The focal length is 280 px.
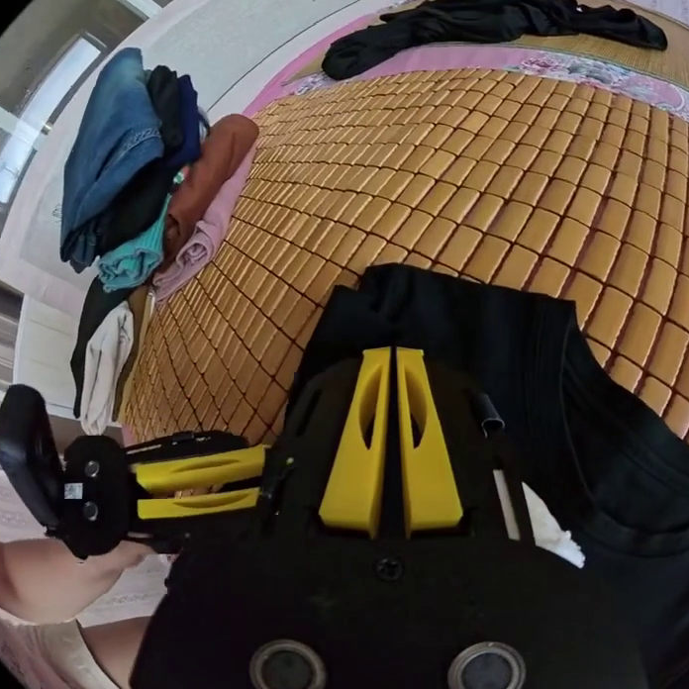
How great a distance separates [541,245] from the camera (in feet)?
0.531

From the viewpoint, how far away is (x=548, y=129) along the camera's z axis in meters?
0.178

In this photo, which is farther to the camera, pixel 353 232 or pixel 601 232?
pixel 353 232

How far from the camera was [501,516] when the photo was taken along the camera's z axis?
0.165 ft

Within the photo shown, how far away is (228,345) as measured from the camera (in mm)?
331

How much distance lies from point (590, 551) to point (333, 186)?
41.8cm

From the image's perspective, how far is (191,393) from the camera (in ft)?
1.164

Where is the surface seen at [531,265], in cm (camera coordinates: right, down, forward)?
(13.1, -5.8, 16.3)

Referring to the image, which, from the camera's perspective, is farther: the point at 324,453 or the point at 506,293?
the point at 506,293

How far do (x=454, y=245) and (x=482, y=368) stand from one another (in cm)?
10.4

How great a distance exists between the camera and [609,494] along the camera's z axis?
0.095 meters

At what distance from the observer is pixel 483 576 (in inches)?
1.44

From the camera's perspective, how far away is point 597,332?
127 millimetres

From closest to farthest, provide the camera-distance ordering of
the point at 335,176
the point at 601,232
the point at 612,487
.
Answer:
the point at 612,487
the point at 601,232
the point at 335,176

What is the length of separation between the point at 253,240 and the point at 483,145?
312mm

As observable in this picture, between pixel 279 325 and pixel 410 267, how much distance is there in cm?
14.4

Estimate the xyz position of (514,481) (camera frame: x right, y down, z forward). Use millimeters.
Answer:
(43, 36, 57)

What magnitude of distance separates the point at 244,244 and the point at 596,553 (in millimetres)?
499

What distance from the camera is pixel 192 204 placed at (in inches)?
14.48

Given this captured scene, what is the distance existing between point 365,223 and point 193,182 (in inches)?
12.18

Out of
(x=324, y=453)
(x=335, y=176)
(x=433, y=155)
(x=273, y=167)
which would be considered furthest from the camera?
(x=273, y=167)

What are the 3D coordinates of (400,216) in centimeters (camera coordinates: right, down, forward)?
(4.9, -12.0, 23.9)

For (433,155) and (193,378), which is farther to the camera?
(193,378)
